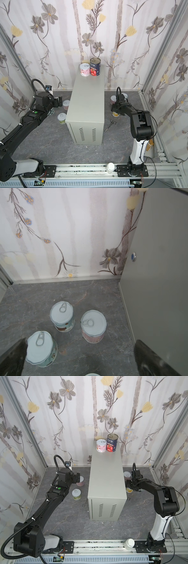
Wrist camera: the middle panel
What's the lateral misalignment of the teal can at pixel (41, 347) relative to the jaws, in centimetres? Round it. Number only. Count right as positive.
-10

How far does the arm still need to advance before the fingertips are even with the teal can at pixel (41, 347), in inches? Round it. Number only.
5

